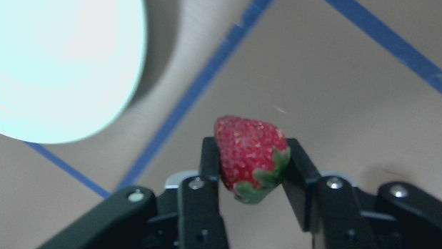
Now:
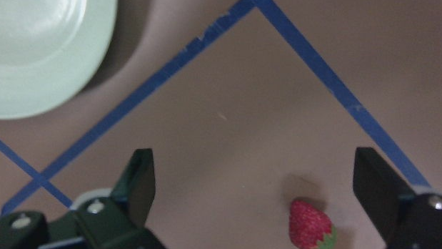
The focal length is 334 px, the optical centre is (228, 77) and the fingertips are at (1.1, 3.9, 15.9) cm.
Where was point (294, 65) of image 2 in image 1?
[350, 38]
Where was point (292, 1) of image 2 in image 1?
out of view
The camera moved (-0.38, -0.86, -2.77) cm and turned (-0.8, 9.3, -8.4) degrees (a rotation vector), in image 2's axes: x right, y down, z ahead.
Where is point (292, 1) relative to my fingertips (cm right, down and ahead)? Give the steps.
In image 1: out of view, so can't triangulate
Depth ≈ 19.7 cm
Right of the camera = (x - centre x) · depth / focal length = (292 - 228) · 19.7 / 334 = 3.8 cm
Down from the camera = (y - centre y) · depth / focal length = (1 - 77) · 19.7 / 334 = -4.5 cm
Offset = (right, down, depth) - fingertips = (3.8, -4.5, 19.7) - (1.1, 3.9, 15.9) = (2.7, -8.4, 3.8) cm
Between the fingers? no
